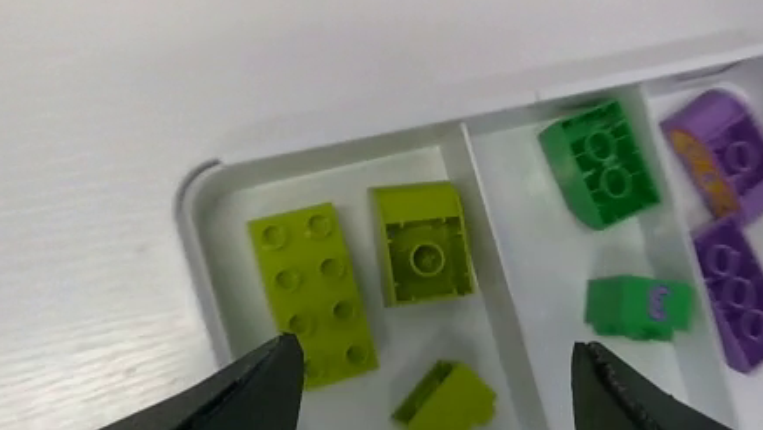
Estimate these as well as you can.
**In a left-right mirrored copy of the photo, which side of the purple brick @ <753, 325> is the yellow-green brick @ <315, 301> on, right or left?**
Right.

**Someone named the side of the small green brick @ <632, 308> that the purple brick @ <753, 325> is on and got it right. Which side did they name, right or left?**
Right.

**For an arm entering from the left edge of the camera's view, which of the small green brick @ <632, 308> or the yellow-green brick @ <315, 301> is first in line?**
The yellow-green brick.

